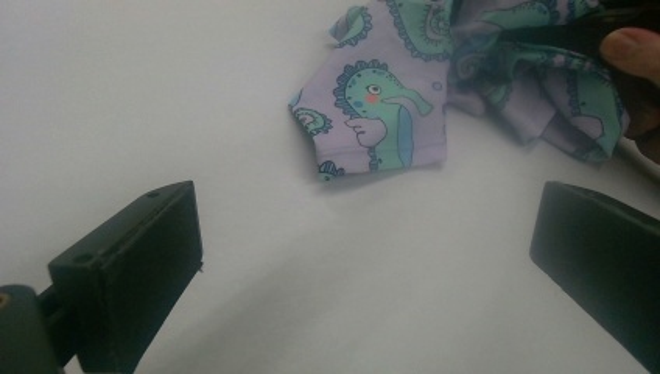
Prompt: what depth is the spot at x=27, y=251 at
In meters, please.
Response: 0.122

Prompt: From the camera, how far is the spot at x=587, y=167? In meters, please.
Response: 0.254

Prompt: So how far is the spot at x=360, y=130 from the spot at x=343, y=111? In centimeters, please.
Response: 1.7

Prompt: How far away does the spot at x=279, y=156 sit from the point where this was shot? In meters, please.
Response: 0.182

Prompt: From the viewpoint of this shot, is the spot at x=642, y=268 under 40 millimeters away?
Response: No

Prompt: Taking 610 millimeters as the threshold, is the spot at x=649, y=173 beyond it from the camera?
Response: No

